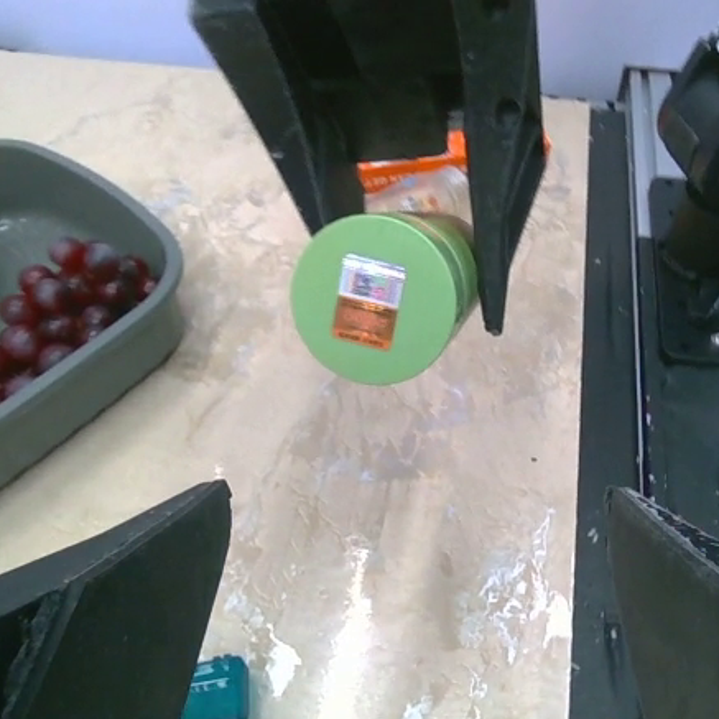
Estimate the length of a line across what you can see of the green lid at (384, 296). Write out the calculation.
Physical size: about 4.8 cm
Opposite edges: (384, 214), (384, 384)
Apparent size = 384 - 214 = 170 px
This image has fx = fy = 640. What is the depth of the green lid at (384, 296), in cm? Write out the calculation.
Depth = focal length * physical size / apparent size = 640 * 4.8 / 170 = 18.1 cm
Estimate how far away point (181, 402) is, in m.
0.404
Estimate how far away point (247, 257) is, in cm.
48.6
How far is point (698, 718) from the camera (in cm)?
9.6
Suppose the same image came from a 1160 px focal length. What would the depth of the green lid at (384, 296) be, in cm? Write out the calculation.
Depth = focal length * physical size / apparent size = 1160 * 4.8 / 170 = 32.8 cm
